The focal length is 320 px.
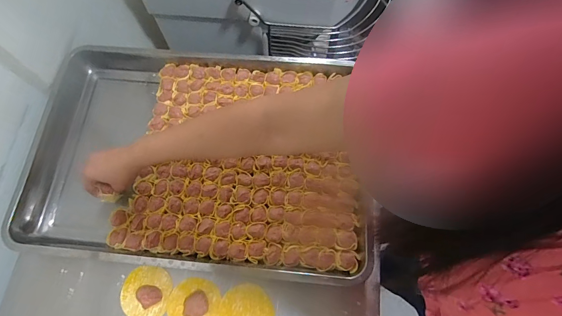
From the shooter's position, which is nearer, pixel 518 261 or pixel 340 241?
pixel 518 261

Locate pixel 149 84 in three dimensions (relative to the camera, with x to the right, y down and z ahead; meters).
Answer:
(-0.273, -0.152, 0.646)

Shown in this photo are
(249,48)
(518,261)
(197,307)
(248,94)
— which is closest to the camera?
(518,261)

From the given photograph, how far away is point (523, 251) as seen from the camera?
0.20m

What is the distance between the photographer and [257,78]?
0.61 metres

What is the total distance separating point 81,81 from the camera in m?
0.64

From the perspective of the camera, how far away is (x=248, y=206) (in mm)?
528

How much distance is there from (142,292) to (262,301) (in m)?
0.19

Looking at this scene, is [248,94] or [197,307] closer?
[197,307]

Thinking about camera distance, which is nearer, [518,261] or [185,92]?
[518,261]

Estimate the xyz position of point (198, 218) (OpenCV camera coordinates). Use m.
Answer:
(-0.136, 0.099, 0.520)

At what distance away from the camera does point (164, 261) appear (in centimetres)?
47.9

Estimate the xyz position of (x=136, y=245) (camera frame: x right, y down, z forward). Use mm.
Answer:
(-232, 141, 504)

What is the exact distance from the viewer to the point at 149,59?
2.057 ft

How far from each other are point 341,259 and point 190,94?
39.1 cm

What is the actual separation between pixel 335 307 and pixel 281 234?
0.14 meters

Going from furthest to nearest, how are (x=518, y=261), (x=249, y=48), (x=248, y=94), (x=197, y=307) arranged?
(x=249, y=48), (x=248, y=94), (x=197, y=307), (x=518, y=261)

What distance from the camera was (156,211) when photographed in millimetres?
525

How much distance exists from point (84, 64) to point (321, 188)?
52.9 cm

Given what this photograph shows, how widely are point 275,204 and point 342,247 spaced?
0.13 m

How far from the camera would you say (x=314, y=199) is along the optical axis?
0.53 meters

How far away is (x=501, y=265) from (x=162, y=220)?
0.46 metres

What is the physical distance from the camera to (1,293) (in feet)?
2.08
